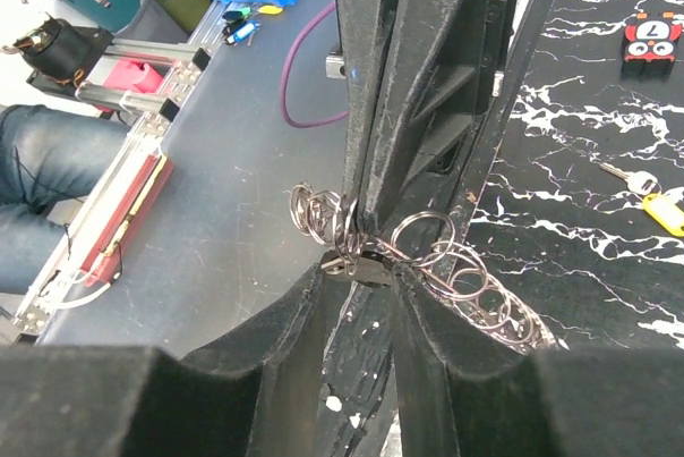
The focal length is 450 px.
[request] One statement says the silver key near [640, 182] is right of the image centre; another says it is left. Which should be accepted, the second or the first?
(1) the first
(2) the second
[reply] (1)
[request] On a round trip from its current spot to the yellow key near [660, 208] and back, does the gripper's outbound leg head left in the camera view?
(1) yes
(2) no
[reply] (2)
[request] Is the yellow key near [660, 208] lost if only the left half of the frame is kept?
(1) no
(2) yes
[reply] (2)
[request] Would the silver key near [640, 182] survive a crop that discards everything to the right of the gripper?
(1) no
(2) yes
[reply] (1)
